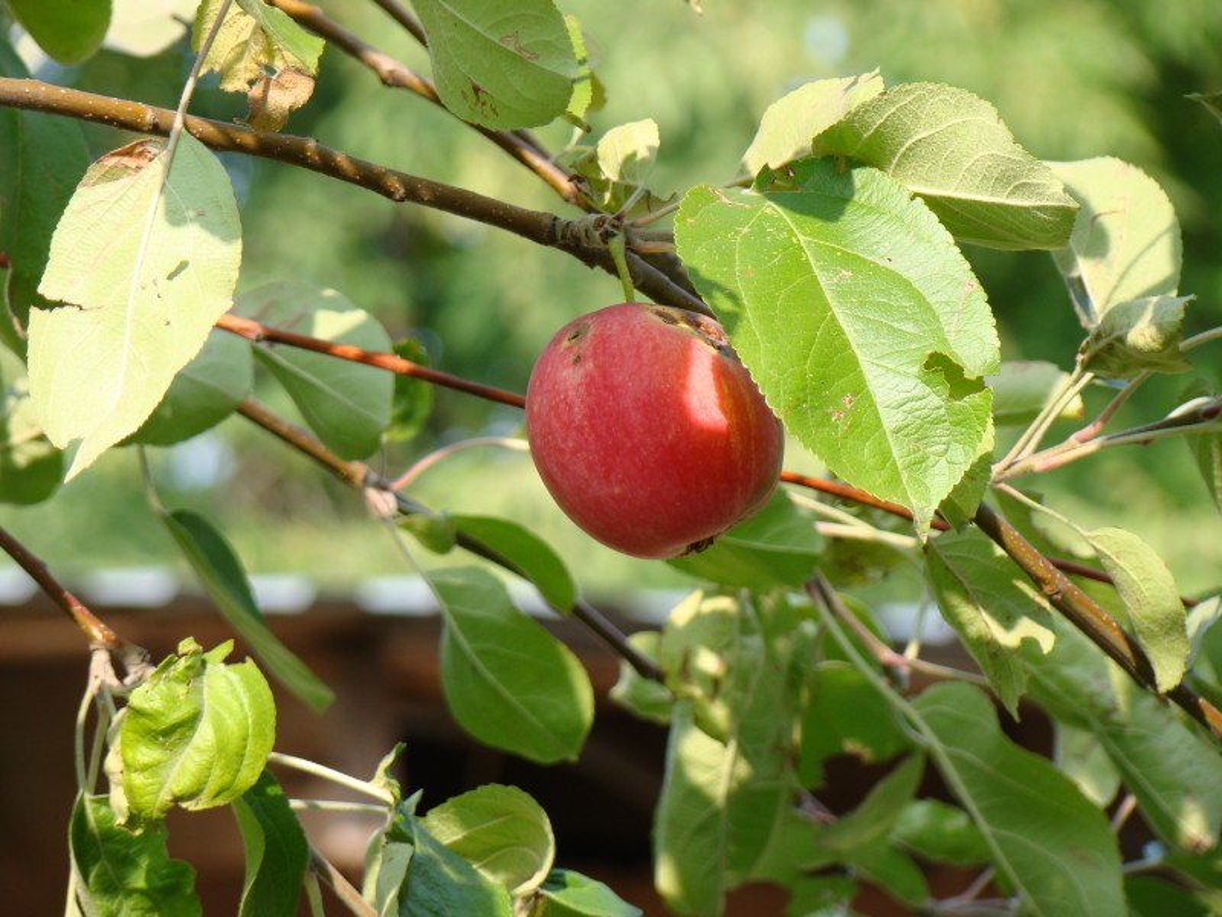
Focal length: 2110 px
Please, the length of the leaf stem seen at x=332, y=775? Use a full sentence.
A ruler laid along the leaf stem seen at x=332, y=775 would read about 30 millimeters.

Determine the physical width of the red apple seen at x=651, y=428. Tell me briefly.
The red apple seen at x=651, y=428 is roughly 61 millimeters across.

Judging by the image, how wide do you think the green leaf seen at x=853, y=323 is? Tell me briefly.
The green leaf seen at x=853, y=323 measures 50 millimeters across.

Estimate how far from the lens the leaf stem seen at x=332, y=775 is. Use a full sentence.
From where the picture was taken, the leaf stem seen at x=332, y=775 is about 477 millimeters away.

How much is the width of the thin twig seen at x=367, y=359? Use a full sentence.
A gripper closing on the thin twig seen at x=367, y=359 needs an opening of about 3 millimeters.

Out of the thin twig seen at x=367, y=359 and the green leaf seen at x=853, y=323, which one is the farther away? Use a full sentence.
Seen from the camera, of the thin twig seen at x=367, y=359 and the green leaf seen at x=853, y=323 the further one is the thin twig.

